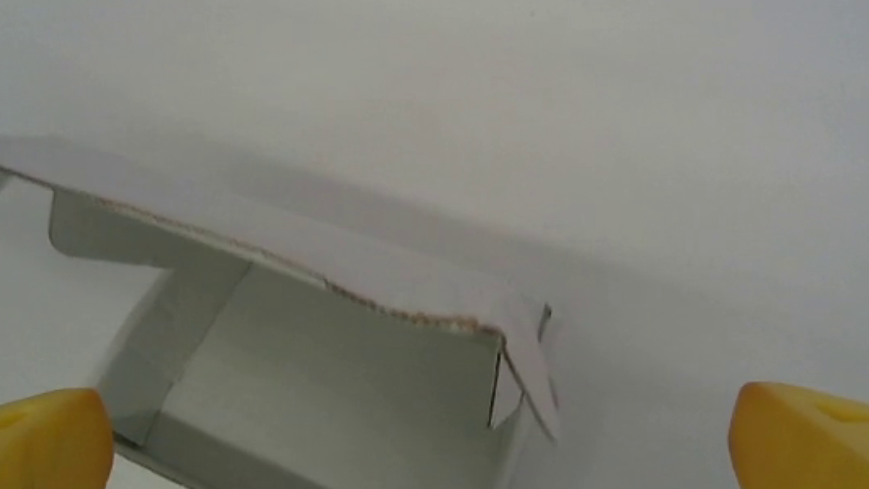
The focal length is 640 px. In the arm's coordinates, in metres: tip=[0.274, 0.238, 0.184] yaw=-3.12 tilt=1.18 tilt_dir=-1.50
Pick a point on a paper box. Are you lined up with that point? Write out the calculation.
Paper box: at (344, 385)
Going straight down, the gripper lands: below the picture
Offset right in the picture ≈ -0.051 m
Offset up in the picture ≈ 0.075 m
Picture right, in the arm's axes = (cos(yaw), sin(yaw)) = (cos(-3.12), sin(-3.12)) = (-1.000, -0.022)
Picture up, in the arm's axes = (-sin(yaw), cos(yaw)) = (0.022, -1.000)
Move = offset right × picture right + offset up × picture up = -0.051 × (-1.000, -0.022) + 0.075 × (0.022, -1.000) = (0.053, -0.074) m
Target = tip + move = (0.274, 0.238) + (0.053, -0.074) = (0.327, 0.164) m
Length of the move = √(0.053² + (-0.074)²) = 0.091 m
Lined up (within 0.02 m)? 0.091 ≥ 0.02, so no
